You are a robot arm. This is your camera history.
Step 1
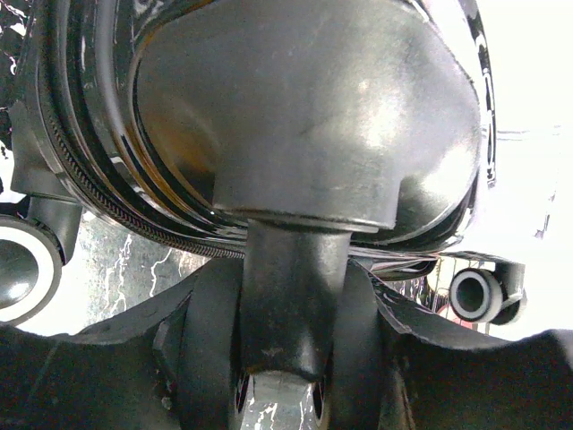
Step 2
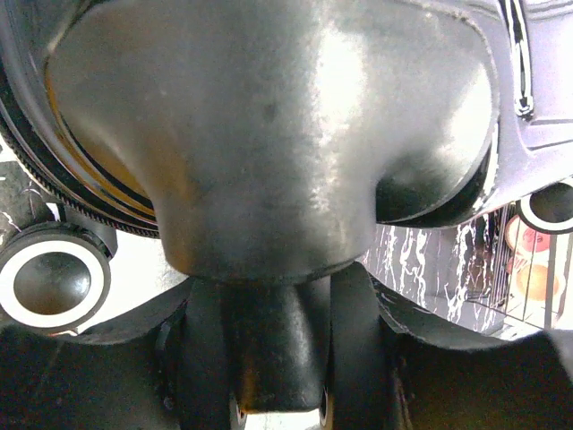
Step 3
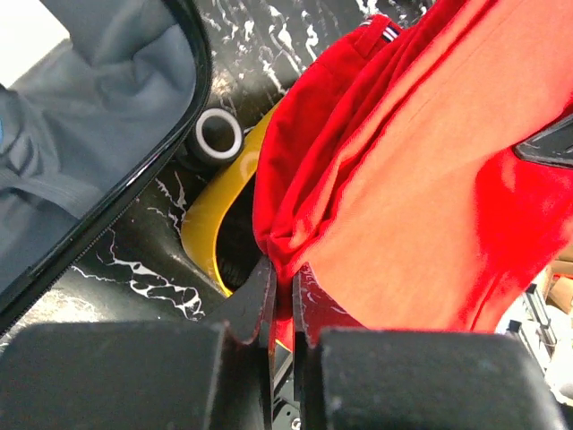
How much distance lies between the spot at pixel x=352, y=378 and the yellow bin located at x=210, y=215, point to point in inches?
9.9 inches
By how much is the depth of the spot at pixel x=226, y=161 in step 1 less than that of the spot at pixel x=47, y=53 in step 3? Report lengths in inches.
5.9 inches
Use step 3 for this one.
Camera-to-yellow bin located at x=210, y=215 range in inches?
10.9 inches
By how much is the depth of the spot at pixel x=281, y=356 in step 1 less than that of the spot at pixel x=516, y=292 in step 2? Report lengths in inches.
24.6 inches
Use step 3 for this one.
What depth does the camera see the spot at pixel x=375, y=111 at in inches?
5.8 inches
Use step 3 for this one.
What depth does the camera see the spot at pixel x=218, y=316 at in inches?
3.3 inches
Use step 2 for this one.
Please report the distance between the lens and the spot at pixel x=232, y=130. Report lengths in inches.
2.3 inches
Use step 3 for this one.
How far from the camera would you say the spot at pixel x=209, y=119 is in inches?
12.3 inches
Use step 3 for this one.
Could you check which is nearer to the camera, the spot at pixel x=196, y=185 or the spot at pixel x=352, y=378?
the spot at pixel x=352, y=378
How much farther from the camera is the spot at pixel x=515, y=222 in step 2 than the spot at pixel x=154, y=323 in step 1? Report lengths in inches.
22.0 inches
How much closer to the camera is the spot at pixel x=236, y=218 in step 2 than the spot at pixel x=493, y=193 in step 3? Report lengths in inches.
8.9 inches
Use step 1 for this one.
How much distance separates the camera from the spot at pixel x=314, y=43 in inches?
2.8 inches
